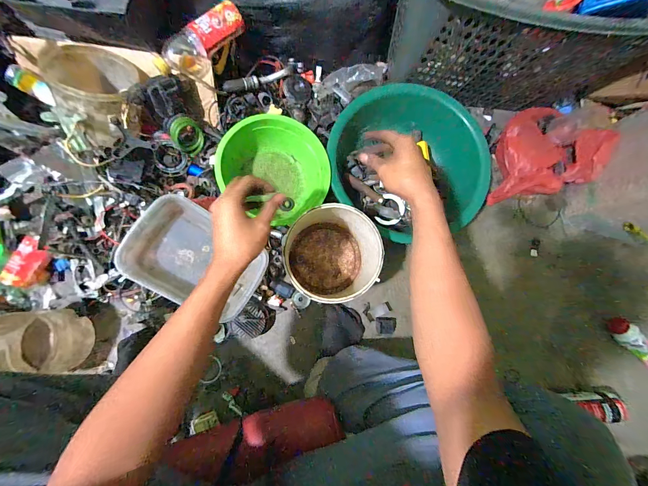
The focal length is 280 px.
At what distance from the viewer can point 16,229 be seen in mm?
621

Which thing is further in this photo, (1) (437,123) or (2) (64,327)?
(1) (437,123)

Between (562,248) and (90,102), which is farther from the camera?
(562,248)

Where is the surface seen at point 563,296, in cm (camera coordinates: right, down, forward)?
(64.3, 14.3, 75.5)

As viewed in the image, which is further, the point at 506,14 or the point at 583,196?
the point at 583,196

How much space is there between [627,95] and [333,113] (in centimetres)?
68.4

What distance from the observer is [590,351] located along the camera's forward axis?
0.738m

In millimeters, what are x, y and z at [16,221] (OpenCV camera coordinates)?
(-686, -48, 626)

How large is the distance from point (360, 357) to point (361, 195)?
1.198 ft

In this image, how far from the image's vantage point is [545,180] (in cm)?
69.6

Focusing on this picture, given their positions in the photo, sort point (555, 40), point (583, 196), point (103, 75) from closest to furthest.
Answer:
point (555, 40), point (103, 75), point (583, 196)

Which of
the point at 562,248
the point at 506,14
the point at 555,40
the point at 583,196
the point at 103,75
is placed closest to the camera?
the point at 506,14

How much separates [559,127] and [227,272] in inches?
34.59

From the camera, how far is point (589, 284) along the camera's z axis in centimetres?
71.7

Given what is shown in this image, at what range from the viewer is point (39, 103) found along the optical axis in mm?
596

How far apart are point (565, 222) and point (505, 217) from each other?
149mm

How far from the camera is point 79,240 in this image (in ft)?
1.904

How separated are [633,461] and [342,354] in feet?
2.509

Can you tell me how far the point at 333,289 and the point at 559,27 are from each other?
64.1cm

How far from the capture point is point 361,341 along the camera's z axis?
2.122 feet

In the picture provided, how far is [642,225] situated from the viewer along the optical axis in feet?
1.977

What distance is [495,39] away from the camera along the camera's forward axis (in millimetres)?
515

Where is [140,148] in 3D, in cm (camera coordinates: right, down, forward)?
(-36.1, -18.7, 55.4)
